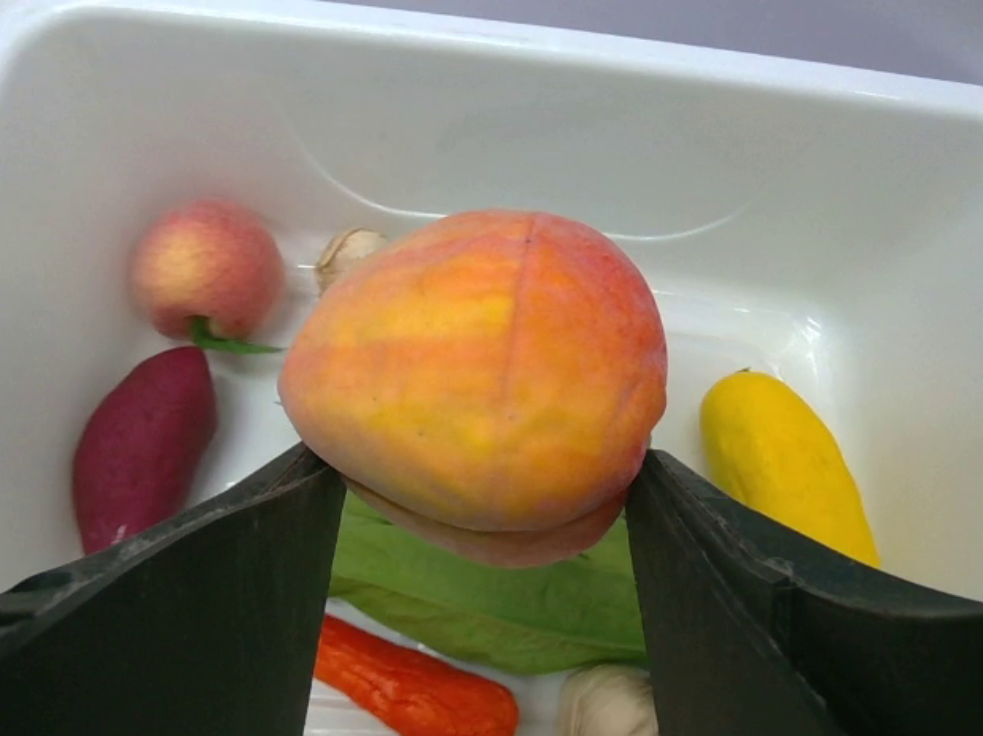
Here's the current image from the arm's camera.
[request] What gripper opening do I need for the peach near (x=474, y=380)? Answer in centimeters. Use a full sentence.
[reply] To fit around the peach near (x=474, y=380), the fingers should spread 6.3 cm.
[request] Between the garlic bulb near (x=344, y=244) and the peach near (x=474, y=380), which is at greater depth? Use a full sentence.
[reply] Between the garlic bulb near (x=344, y=244) and the peach near (x=474, y=380), the greater distance from the camera belongs to the garlic bulb.
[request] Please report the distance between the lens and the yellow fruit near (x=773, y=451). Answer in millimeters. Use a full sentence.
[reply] The yellow fruit near (x=773, y=451) is at a depth of 313 mm.
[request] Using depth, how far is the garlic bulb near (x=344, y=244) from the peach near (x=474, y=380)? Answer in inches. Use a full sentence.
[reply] The direct distance between the garlic bulb near (x=344, y=244) and the peach near (x=474, y=380) works out to 10.3 in.
